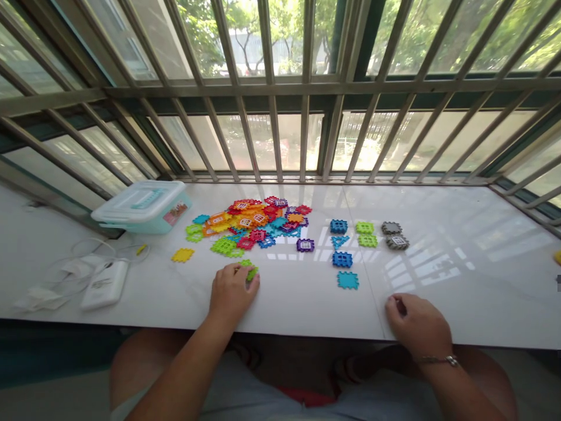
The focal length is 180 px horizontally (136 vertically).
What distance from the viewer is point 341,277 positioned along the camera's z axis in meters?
0.454

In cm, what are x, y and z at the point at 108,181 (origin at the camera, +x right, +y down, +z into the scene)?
(-114.3, -25.9, 128.4)

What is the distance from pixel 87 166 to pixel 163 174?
722 mm

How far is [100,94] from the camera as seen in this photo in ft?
1.791

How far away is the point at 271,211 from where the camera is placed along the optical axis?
2.165ft

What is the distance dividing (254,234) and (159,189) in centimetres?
38.5

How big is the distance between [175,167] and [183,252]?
601 mm

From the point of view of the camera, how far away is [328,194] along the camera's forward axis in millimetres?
942

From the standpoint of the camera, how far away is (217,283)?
0.426 metres

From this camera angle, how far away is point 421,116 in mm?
6701

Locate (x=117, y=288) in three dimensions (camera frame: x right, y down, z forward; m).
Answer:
(-0.410, 0.259, 0.475)

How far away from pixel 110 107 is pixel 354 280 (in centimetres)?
98.3

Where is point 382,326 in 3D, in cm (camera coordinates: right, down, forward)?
(22.1, 32.9, 36.9)

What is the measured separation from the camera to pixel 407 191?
2.589ft

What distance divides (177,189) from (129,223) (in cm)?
18.7

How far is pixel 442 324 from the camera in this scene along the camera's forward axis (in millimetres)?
328

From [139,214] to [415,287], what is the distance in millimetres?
2025

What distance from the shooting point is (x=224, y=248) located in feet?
1.806
